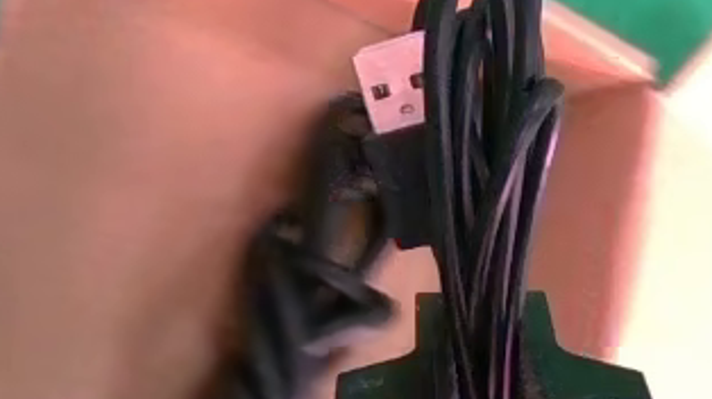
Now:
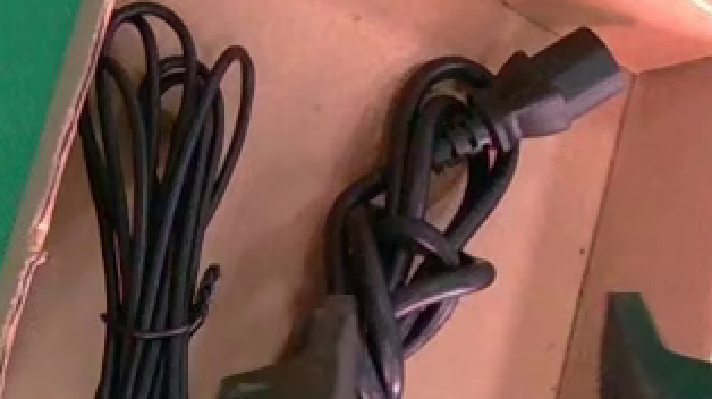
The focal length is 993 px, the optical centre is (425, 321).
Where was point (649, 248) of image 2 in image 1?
[549, 267]
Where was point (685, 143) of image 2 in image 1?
[581, 171]
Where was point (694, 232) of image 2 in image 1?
[589, 255]
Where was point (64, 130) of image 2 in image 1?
out of view
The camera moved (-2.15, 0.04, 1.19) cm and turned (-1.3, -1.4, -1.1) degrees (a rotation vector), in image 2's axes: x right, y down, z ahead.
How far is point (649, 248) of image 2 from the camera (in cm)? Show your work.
Same point in image 1: (549, 267)
Lens distortion: small
Corrected for the turn = (549, 267) rotated by (1.3, 1.4, 1.1) degrees = (575, 247)
Shift in x = 575 − 649 = -74 px
Pixels from centre = 575 − 425 = 150 px
Depth = (focal length × move right − pixels from centre × move ahead) ÷ shift = (993 × (-2.15) − 150 × 1.19) ÷ (-74) = (-2134.95 − 178.5) ÷ (-74) = -2313.45 ÷ (-74) = 31.3 cm
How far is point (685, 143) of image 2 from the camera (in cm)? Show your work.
Same point in image 1: (581, 171)
Lens distortion: small
Corrected for the turn = (581, 171) rotated by (1.3, 1.4, 1.1) degrees = (610, 150)
Shift in x = 610 − 685 = -75 px
Pixels from centre = 610 − 425 = 185 px
Depth = (focal length × move right − pixels from centre × move ahead) ÷ shift = (993 × (-2.15) − 185 × 1.19) ÷ (-75) = (-2134.95 − 220.15) ÷ (-75) = -2355.1 ÷ (-75) = 31.4 cm
